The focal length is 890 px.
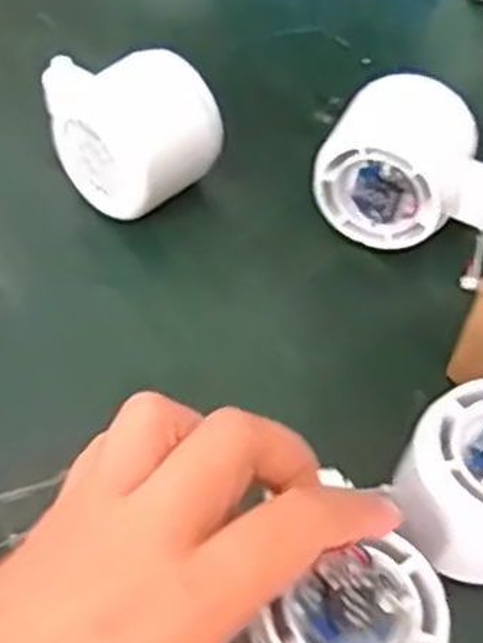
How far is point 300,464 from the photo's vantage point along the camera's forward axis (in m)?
0.258

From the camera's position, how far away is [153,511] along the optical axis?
0.770 feet

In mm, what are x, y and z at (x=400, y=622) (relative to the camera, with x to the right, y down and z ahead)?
(46, 88, 255)

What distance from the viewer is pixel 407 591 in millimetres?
260

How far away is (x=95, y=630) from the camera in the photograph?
0.213 m

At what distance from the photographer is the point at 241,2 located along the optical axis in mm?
529

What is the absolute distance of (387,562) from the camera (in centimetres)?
26.6

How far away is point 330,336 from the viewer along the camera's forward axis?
14.67 inches

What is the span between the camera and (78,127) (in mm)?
386

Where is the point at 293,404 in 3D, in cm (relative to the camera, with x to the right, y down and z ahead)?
(2.0, 3.3, 34.7)

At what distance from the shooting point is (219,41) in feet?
1.668
